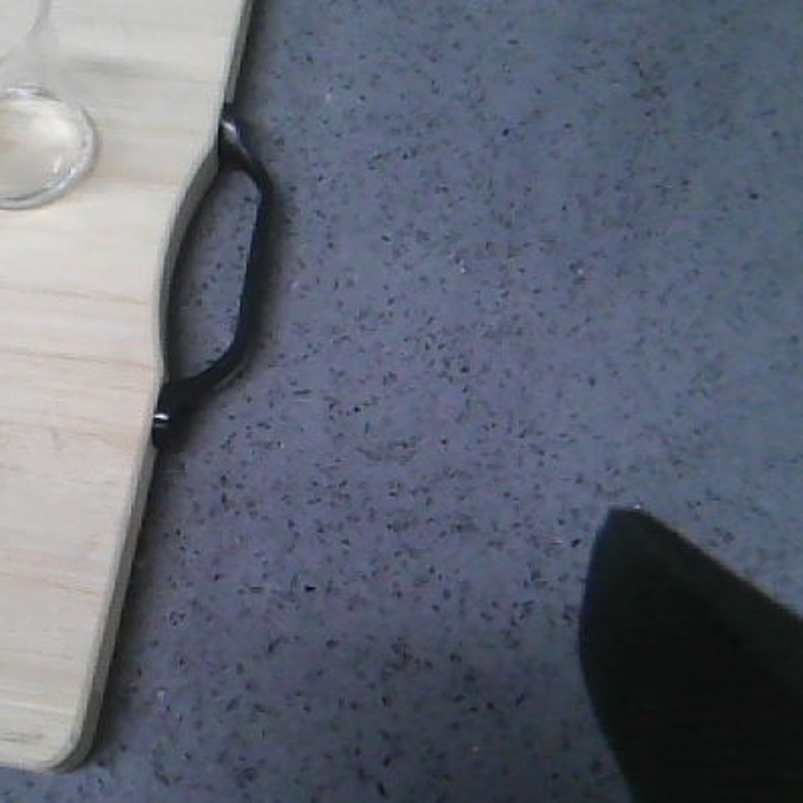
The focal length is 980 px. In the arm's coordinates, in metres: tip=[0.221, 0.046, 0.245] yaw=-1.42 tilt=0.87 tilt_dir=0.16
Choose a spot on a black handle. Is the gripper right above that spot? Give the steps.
Black handle: pixel (180, 394)
Going straight down, the gripper lands at: (296, 734)
Offset right in the image ≈ -0.028 m
Offset up in the image ≈ 0.084 m
Image right, in the arm's axes = (cos(yaw), sin(yaw)) = (cos(-1.42), sin(-1.42)) = (0.150, -0.989)
Image up, in the arm's axes = (-sin(yaw), cos(yaw)) = (0.989, 0.150)
Move = offset right × image right + offset up × image up = -0.028 × (0.150, -0.989) + 0.084 × (0.989, 0.150) = (0.079, 0.040) m
New position = tip + move = (0.221, 0.046) + (0.079, 0.040) = (0.300, 0.086) m
Distance to move = √(0.079² + 0.040²) = 0.089 m
Lined up (within 0.02 m)? 0.089 ≥ 0.02, so no
